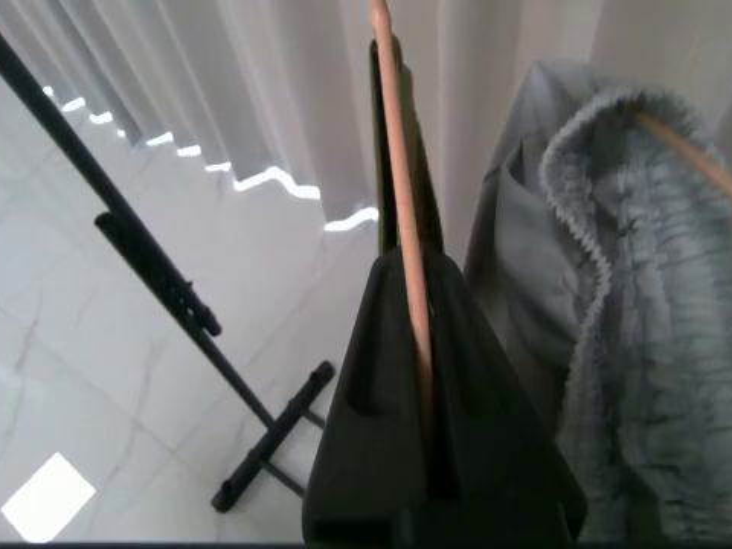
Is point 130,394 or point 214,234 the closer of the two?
point 130,394

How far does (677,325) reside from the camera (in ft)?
0.544

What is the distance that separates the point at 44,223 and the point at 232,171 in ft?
2.229

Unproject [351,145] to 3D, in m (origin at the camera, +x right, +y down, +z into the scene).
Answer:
(-0.036, -0.342, 1.309)

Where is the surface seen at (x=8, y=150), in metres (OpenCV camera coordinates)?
(-1.459, -0.508, 2.005)

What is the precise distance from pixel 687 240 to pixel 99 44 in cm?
186.1

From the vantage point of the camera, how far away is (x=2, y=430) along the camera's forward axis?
1.268 meters

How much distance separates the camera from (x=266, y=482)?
3.631 ft

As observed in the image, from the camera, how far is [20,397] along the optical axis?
4.339ft

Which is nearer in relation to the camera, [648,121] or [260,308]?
[648,121]

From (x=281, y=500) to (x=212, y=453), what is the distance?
20.7 centimetres

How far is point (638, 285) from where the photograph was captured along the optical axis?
0.178 metres

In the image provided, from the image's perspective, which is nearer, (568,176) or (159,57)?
(568,176)

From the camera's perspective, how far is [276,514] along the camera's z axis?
106.5cm

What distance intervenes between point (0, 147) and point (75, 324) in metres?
1.106

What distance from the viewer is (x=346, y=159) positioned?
134.3 centimetres

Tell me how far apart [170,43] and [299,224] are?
24.70 inches

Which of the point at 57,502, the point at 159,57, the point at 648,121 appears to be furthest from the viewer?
the point at 159,57

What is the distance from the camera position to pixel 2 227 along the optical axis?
1738 mm

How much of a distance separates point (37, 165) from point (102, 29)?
0.692 metres

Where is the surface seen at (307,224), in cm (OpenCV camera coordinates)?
(-18.0, -15.5, 154.7)

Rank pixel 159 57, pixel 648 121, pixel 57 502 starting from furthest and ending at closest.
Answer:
pixel 159 57
pixel 57 502
pixel 648 121

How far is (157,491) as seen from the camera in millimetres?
1127
